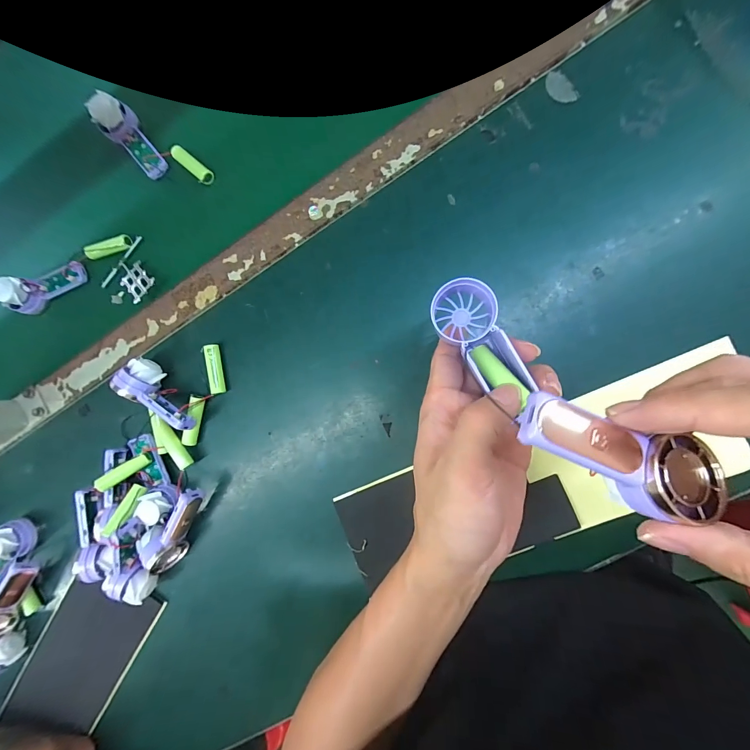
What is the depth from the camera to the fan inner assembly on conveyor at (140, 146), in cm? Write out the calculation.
Edge pixels: (91, 95), (209, 185)
Real span across the line of sight ≈ 15.0 cm
Apparent span = √((209 − 91)² + (185 − 95)²) = 148 px
Focal length ≈ 350 px
Depth = focal length × real span ÷ apparent span = 350 × 15.0 ÷ 148 = 35.5 cm
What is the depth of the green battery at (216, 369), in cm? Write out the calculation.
Edge pixels: (210, 344), (219, 394)
Real span across the line of sight ≈ 5.3 cm
Apparent span = √((219 − 210)² + (394 − 344)²) = 51 px
Depth = focal length × real span ÷ apparent span = 350 × 5.3 ÷ 51 = 36.4 cm
